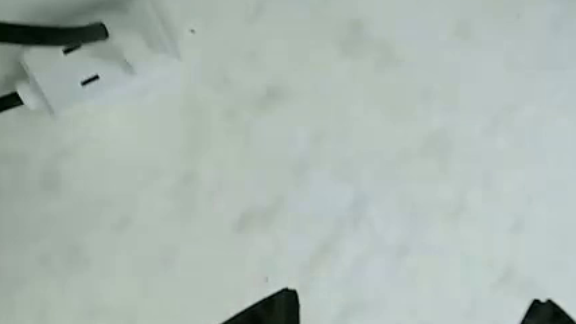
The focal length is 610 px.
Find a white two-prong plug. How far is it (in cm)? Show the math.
Position in the image: (72, 75)
Endpoints: (26, 79), (169, 35)
Size in pixels = √((169 - 26)² + (79 - 35)²) = 150 px
True size ≈ 5.5 cm
Distance = focal length · true size / size in pixels = 610 · 5.5 / 150 = 22.4 cm
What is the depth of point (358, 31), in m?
0.242
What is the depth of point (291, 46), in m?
0.239
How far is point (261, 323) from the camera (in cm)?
11.9
